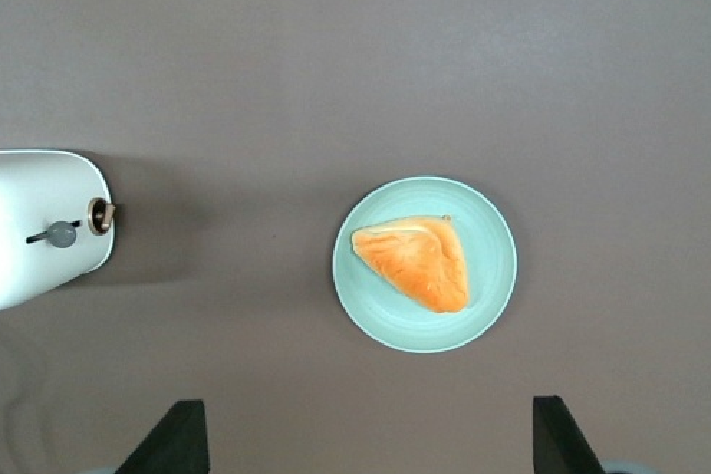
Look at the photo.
Query: Suppose the pastry is to be moved into the button at (x=61, y=234)'s column of the photo. Is the needed shift toward the right?
a: yes
b: no
Result: b
Query: If the photo is rotated 180 degrees, on which side of the button at (x=61, y=234) does the pastry appear, left or right?
a: right
b: left
Result: b
